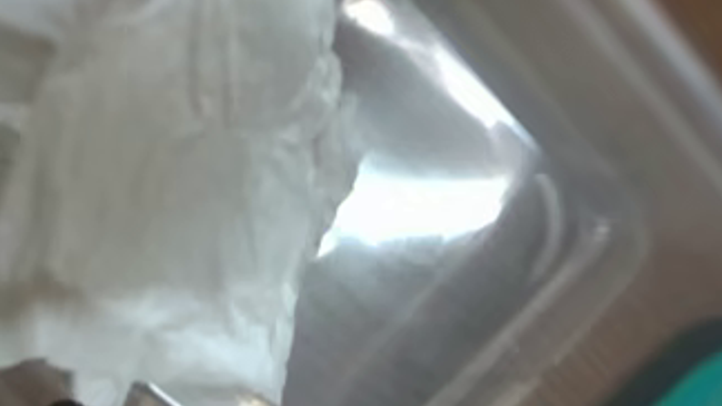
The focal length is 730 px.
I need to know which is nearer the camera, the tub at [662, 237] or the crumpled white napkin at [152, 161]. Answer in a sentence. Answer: I'd say the crumpled white napkin.
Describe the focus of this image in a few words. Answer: Blurry and out of focus
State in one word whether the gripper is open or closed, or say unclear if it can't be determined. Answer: Unclear
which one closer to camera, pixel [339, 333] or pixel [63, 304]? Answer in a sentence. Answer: That's pixel [63, 304].
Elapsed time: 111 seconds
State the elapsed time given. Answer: 111 seconds
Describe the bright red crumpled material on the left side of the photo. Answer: The crumpled material on the left is white or off-white, not red.
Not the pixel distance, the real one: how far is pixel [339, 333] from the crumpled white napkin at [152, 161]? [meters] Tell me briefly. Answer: About 0.113m.
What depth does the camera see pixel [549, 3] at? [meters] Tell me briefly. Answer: About 0.263m from the camera.
